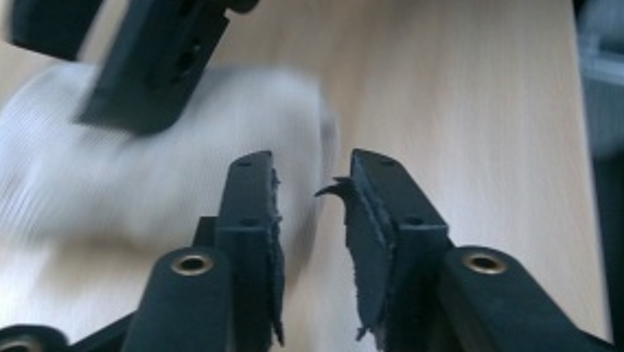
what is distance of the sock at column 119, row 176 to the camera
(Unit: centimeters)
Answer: About 13.1 centimeters from the camera.
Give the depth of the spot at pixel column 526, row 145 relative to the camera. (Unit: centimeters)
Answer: It's roughly 17.3 centimeters from the lens.
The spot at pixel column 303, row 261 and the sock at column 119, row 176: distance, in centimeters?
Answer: Around 5.9 centimeters.
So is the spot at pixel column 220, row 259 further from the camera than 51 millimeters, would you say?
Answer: yes
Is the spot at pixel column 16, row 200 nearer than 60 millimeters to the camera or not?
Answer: no
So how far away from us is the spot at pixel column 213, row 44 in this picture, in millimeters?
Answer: Depth: 123 millimeters.
